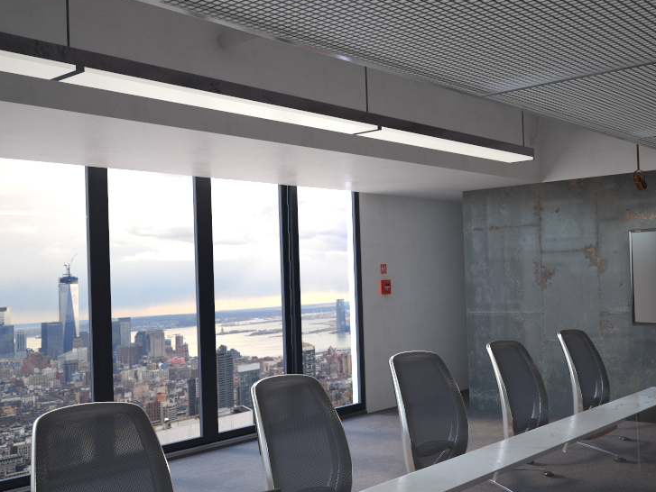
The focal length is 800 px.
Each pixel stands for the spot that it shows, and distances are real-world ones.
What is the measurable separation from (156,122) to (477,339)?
5.48 m

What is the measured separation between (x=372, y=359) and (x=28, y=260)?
436 centimetres

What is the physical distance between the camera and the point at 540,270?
8715 millimetres

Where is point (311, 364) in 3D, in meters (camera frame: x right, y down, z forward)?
(-0.17, 1.28, 8.58)

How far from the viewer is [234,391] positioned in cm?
781

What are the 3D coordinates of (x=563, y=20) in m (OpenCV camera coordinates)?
(0.69, -0.67, 2.37)

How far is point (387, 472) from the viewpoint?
20.9 ft

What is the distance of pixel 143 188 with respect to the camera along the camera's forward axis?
7.12 m

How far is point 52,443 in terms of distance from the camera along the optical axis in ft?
8.53

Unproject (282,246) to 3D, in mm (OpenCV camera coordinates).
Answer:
(-474, 6, 8409)

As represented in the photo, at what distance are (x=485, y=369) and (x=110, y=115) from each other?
588 centimetres

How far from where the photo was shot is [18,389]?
20.2ft

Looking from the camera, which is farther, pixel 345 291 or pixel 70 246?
pixel 345 291

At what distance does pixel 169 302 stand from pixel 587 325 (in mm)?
4316

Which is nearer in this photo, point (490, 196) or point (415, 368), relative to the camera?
point (415, 368)

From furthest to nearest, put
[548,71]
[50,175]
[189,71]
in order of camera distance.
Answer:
[50,175] → [189,71] → [548,71]

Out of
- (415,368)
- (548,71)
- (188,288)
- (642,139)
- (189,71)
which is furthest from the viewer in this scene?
(188,288)

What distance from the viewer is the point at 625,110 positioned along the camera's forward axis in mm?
3747

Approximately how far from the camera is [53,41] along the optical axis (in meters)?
4.36

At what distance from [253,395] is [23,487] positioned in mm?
3729

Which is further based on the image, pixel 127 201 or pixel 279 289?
pixel 279 289

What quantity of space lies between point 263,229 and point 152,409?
218cm

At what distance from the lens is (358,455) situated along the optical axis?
23.0 ft
